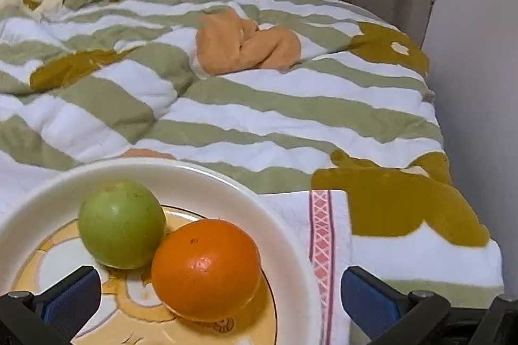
What's the camera depth reading for the plate near x=133, y=336?
=> 0.212 m
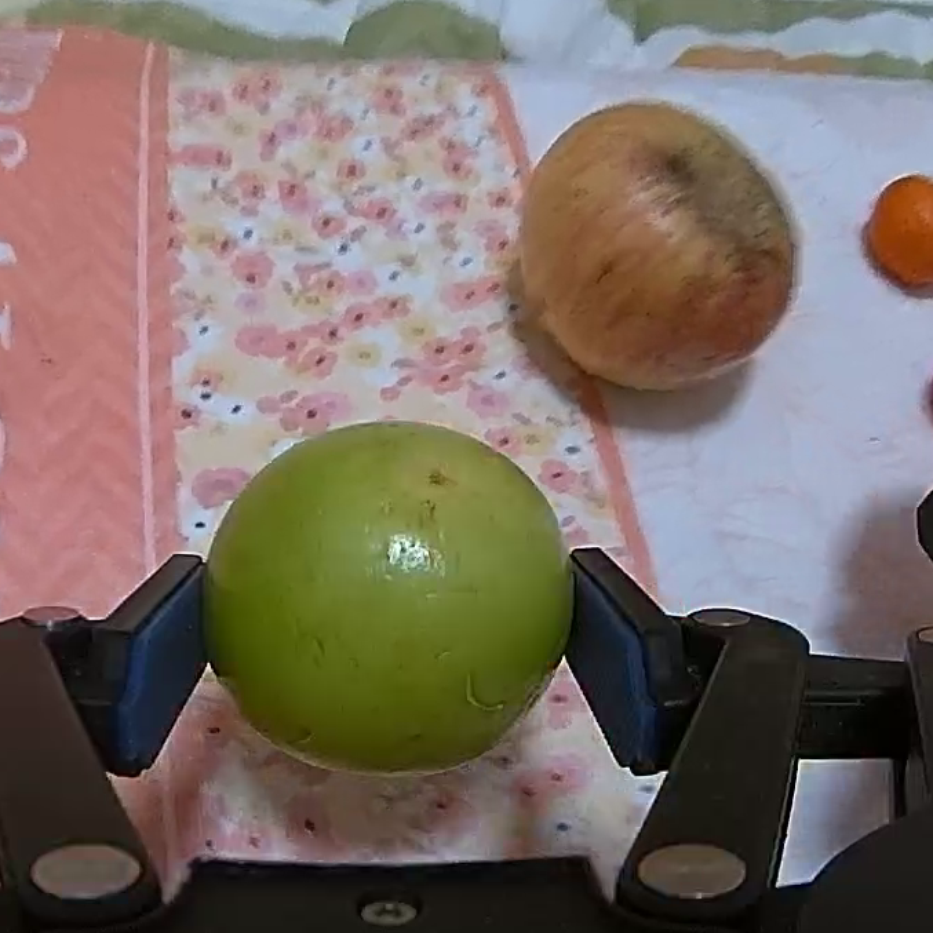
What's the camera depth reading for the green fruit near x=389, y=598?
=> 0.121 m
